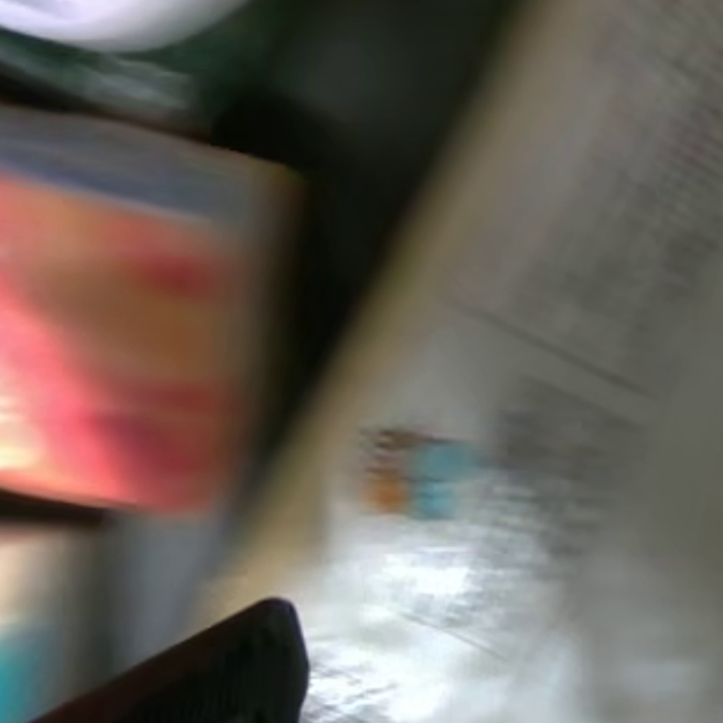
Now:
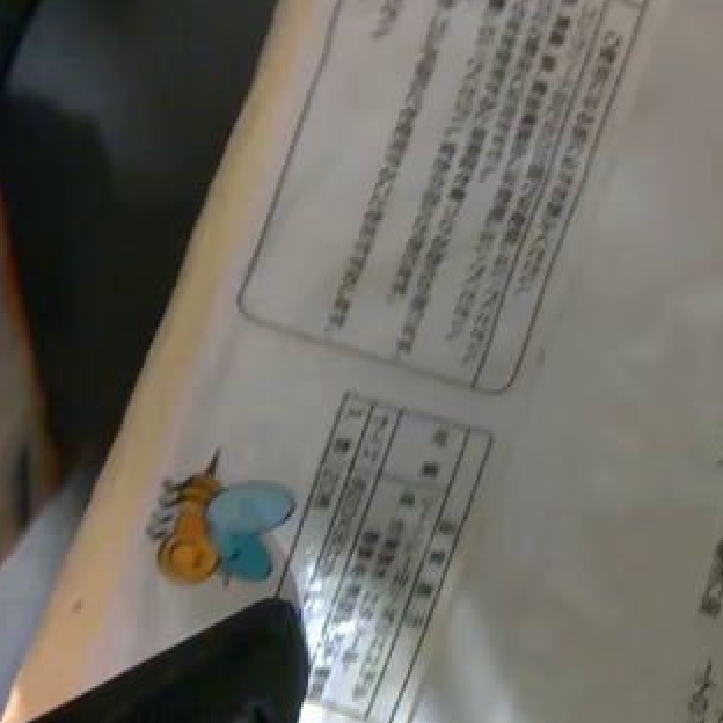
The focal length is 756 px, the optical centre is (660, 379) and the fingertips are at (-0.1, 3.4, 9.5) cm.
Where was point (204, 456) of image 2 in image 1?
[401, 413]
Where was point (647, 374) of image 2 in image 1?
out of view
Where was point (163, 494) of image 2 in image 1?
[362, 440]
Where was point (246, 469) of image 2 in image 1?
[432, 428]
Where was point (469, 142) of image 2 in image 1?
[654, 183]
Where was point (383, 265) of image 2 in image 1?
[566, 275]
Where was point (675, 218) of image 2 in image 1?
out of view
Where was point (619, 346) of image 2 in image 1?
out of view
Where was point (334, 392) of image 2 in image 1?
[513, 380]
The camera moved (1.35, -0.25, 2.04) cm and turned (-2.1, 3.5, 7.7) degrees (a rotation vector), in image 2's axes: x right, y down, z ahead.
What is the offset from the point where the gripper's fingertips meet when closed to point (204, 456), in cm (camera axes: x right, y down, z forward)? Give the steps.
In image 1: (401, 413)
Lens distortion: small
Corrected for the turn = (401, 413) rotated by (2.1, -3.5, -7.7) degrees = (354, 424)
Parallax in x = 354 - 204 = 150 px
Pixels from centre = 354 - 660 = -306 px
Depth = (focal length · move right - pixels from centre · move ahead) / parallax = (756 · 1.35 - (-306) · 2.04) / 150 = (1020.6 - (-624.24)) / 150 = 1644.84 / 150 = 11.0 cm
Right of the camera = (x - centre x) · depth / focal length = (204 - 660) · 11.0 / 756 = -6.6 cm
Down from the camera = (y - centre y) · depth / focal length = (456 - 379) · 11.0 / 756 = 1.1 cm
Offset = (right, down, depth) - fingertips = (-6.6, 1.1, 11.0) - (-0.1, 3.4, 9.5) = (-6.5, -2.3, 1.5) cm
Is that point where the fingertips would close? no
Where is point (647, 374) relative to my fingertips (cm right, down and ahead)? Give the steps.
In image 1: out of view, so can't triangulate
Estimated depth ≈ 11.5 cm
Right of the camera = (x - centre x) · depth / focal length = (647 - 660) · 11.5 / 756 = -0.2 cm
Down from the camera = (y - centre y) · depth / focal length = (374 - 379) · 11.5 / 756 = -0.1 cm
Offset = (right, down, depth) - fingertips = (-0.2, -0.1, 11.5) - (-0.1, 3.4, 9.5) = (-0.1, -3.5, 2.0) cm
Is that point where the fingertips would close? no
